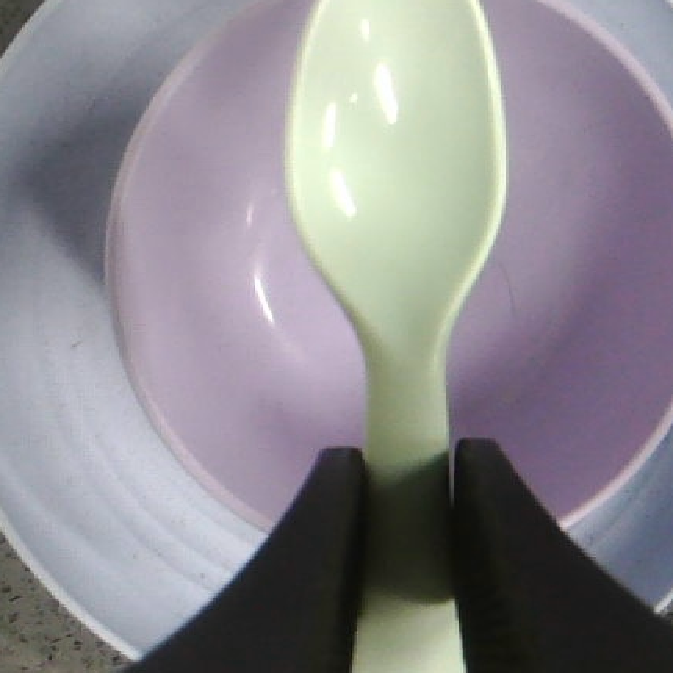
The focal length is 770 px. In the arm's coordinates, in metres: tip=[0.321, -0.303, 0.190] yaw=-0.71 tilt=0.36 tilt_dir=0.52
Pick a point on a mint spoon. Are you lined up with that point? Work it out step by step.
Mint spoon: pixel (399, 194)
Going straight down, the gripper lands at: (409, 495)
Offset right in the image ≈ -0.002 m
Offset up in the image ≈ 0.047 m
Image right, in the arm's axes = (cos(yaw), sin(yaw)) = (cos(-0.71), sin(-0.71)) = (0.758, -0.652)
Image up, in the arm's axes = (-sin(yaw), cos(yaw)) = (0.652, 0.758)
Move = offset right × image right + offset up × image up = -0.002 × (0.758, -0.652) + 0.047 × (0.652, 0.758) = (0.029, 0.037) m
Goal = tip + move = (0.321, -0.303) + (0.029, 0.037) = (0.350, -0.266) m
Length of the move = √(0.029² + 0.037²) = 0.047 m
Lined up (within 0.02 m)? 0.047 ≥ 0.02, so no
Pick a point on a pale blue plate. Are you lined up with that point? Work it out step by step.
Pale blue plate: pixel (14, 367)
Going straight down, the gripper lands at: (409, 495)
Offset right in the image ≈ -0.086 m
Offset up in the image ≈ 0.010 m
Image right, in the arm's axes = (cos(yaw), sin(yaw)) = (cos(-0.71), sin(-0.71)) = (0.758, -0.652)
Image up, in the arm's axes = (-sin(yaw), cos(yaw)) = (0.652, 0.758)
Move = offset right × image right + offset up × image up = -0.086 × (0.758, -0.652) + 0.010 × (0.652, 0.758) = (-0.059, 0.064) m
Goal = tip + move = (0.321, -0.303) + (-0.059, 0.064) = (0.262, -0.239) m
Length of the move = √((-0.059)² + 0.064²) = 0.087 m
Lined up (within 0.02 m)? 0.087 ≥ 0.02, so no
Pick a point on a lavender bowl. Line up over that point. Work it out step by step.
Lavender bowl: pixel (593, 274)
Going straight down, the gripper lands at: (409, 495)
Offset right in the image ≈ 0.061 m
Offset up in the image ≈ 0.034 m
Image right, in the arm's axes = (cos(yaw), sin(yaw)) = (cos(-0.71), sin(-0.71)) = (0.758, -0.652)
Image up, in the arm's axes = (-sin(yaw), cos(yaw)) = (0.652, 0.758)
Move = offset right × image right + offset up × image up = 0.061 × (0.758, -0.652) + 0.034 × (0.652, 0.758) = (0.068, -0.014) m
Goal = tip + move = (0.321, -0.303) + (0.068, -0.014) = (0.389, -0.317) m
Length of the move = √(0.068² + (-0.014)²) = 0.069 m
Lined up before moving (within 0.02 m)? 0.069 ≥ 0.02, so no
